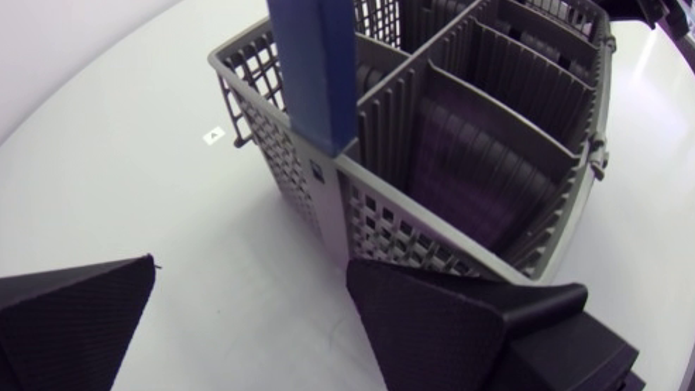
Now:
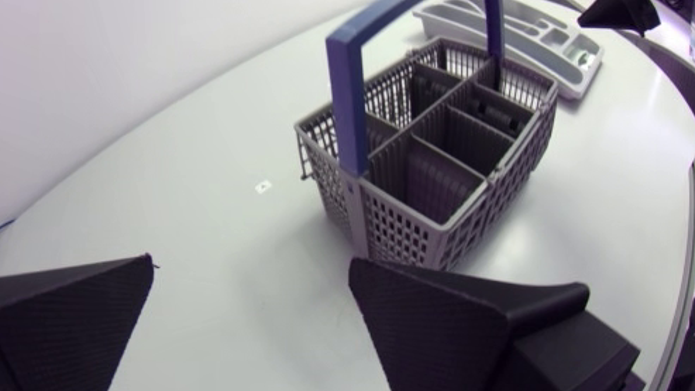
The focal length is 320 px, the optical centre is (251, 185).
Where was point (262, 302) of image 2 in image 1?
[211, 310]
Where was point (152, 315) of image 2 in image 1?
hidden
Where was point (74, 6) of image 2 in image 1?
out of view
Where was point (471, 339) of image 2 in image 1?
on the gripper
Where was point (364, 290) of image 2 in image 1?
on the gripper
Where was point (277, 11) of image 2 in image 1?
out of view
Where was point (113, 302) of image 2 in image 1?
on the gripper
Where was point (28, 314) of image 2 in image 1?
on the gripper
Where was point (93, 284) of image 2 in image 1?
on the gripper
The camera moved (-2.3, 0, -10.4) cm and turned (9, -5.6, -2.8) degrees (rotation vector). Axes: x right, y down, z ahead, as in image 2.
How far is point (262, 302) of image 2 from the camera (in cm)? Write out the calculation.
Same point in image 1: (211, 310)
Lens distortion: too large to triangulate
Estimated depth ≈ 28.6 cm
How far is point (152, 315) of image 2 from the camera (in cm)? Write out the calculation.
Same point in image 1: hidden, so can't triangulate
Estimated depth ≈ 31.4 cm
